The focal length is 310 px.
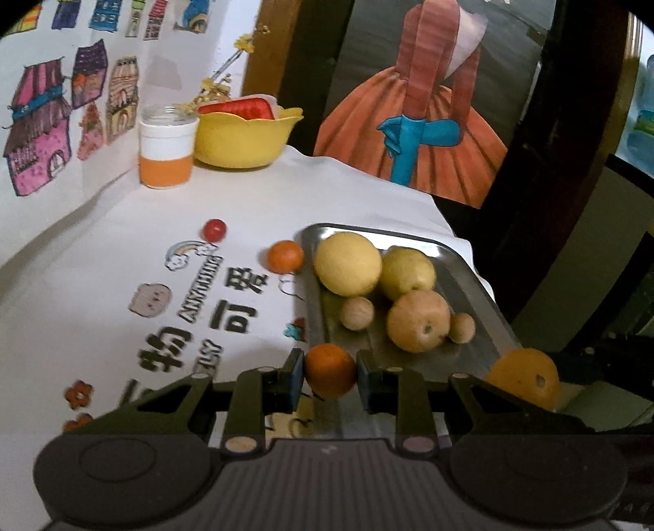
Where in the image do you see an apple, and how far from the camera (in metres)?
(418,321), 0.213 metres

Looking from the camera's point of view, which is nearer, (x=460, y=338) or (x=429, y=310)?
(x=429, y=310)

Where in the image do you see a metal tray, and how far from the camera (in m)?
(461, 286), 0.327 m

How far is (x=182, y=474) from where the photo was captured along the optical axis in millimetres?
45

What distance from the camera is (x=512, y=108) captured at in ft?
2.281

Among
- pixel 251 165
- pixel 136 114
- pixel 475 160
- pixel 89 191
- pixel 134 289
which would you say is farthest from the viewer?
pixel 475 160

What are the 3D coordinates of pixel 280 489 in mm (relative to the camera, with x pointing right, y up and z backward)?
(-9, -36, -44)

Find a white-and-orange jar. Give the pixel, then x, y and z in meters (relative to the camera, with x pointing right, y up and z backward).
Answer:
(164,150), at (-0.207, 0.167, -0.315)

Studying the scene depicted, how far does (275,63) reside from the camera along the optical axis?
0.472 meters

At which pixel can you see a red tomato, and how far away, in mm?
(213, 229), 277 mm

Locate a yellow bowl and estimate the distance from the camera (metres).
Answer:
(245, 139), 0.387 metres

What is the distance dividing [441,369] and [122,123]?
1.380ft

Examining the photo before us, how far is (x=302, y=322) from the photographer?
233 millimetres

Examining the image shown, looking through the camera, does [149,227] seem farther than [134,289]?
Yes

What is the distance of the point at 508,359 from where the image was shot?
0.451 ft

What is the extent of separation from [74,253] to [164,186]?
0.169 metres

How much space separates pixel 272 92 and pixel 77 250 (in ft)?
1.550

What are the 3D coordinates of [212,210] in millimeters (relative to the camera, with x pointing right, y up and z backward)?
(-139, 87, -336)

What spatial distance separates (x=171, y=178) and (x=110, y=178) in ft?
0.293

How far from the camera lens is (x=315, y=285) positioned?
254 mm

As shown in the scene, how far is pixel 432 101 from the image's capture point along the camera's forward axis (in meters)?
0.704

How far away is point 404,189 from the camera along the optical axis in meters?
0.568
